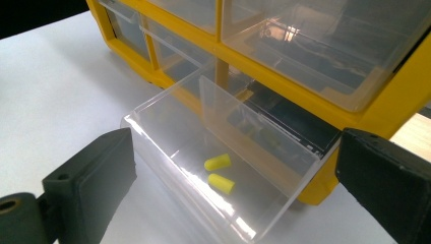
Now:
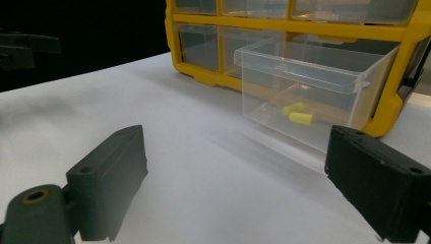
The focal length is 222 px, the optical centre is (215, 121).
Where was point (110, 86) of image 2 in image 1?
[22, 73]
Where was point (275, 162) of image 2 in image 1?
[187, 233]
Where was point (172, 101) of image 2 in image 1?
[94, 109]
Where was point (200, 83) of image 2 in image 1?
[136, 75]
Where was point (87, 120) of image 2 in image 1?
out of view
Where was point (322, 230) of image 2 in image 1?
out of view
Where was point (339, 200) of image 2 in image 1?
out of view
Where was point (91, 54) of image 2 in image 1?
out of view
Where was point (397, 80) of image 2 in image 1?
[335, 167]
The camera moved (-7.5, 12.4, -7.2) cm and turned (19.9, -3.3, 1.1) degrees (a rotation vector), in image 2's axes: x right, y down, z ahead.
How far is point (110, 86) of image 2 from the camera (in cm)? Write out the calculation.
Same point in image 1: (22, 73)
Lens distortion: small
With the camera's turn undone = (22, 73) rotated by (-19.9, 3.3, -1.1) degrees = (45, 155)
Shift in y = 155 - 86 = 69 px
Pixels from centre = 155 - 121 = 34 px
Depth = (focal length * move down - pixels from centre * move ahead) / shift = (222 * 12.4 - 34 * (-7.2)) / 69 = (2752.8 - (-244.8)) / 69 = 2997.6 / 69 = 43.4 cm
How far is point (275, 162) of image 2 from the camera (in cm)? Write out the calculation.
Same point in image 1: (187, 233)
Lens distortion: small
With the camera's turn undone = (187, 233) rotated by (-19.9, 3.3, -1.1) degrees = (197, 356)
Shift in y = 356 - 162 = 194 px
Pixels from centre = 356 - 121 = 235 px
Depth = (focal length * move down - pixels from centre * move ahead) / shift = (222 * 12.4 - 235 * (-7.2)) / 194 = (2752.8 - (-1692)) / 194 = 4444.8 / 194 = 22.9 cm
